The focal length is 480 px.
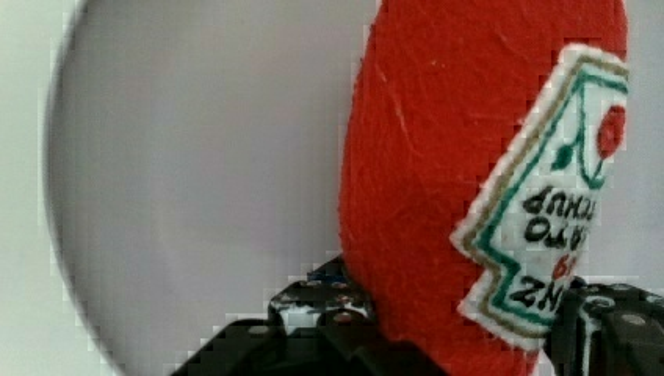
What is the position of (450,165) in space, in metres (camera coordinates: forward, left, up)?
(0.114, -0.026, 0.005)

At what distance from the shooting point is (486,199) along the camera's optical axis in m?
0.115

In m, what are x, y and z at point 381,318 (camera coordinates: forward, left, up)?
(0.131, -0.012, -0.036)

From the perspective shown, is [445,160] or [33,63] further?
[33,63]

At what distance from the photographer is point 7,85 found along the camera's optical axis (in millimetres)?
170

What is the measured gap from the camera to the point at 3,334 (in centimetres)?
17.4

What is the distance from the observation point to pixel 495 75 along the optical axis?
10.9 centimetres

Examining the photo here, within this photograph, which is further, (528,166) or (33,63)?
(33,63)

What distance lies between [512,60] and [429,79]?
18 mm

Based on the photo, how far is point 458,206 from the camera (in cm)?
11.6

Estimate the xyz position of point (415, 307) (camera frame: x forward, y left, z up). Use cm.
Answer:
(12.6, -2.0, -3.2)

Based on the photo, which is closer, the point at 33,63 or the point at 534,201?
the point at 534,201

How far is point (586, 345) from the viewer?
0.117 metres

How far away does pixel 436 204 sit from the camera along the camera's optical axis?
0.384 feet

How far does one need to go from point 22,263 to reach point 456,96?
163mm

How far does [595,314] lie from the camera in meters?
0.117

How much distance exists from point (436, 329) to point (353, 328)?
0.033 meters

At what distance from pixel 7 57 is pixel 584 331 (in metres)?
0.202

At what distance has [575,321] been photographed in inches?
4.81
